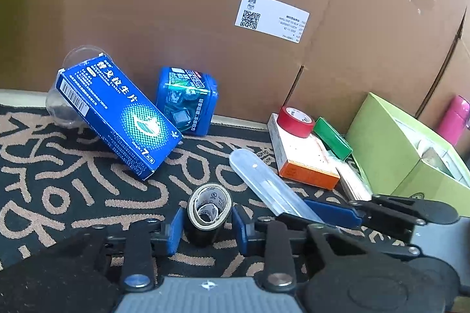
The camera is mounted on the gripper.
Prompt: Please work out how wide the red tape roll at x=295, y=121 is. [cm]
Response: 4.6cm

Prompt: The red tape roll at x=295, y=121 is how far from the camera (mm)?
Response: 272mm

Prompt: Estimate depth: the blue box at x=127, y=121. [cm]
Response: 18.3cm

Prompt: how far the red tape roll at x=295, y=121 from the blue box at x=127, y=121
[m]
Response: 0.189m

